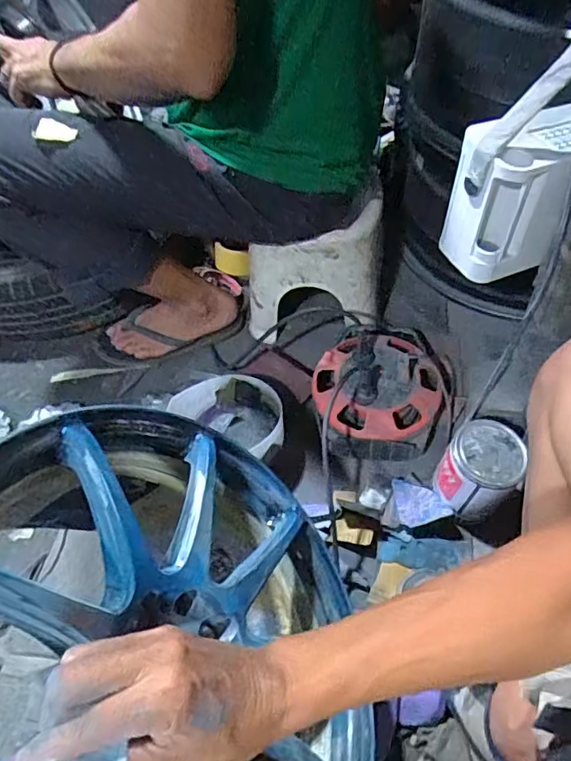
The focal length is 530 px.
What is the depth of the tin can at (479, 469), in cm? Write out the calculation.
Edges: (443, 498), (518, 434)
Real size: about 13.9 cm
Size in the image = sqrt((518 - 443)^2 + (498 - 434)^2) = 99 px
Distance from the camera = focal length * real size / size in the image = 530 * 13.9 / 99 = 74.4 cm
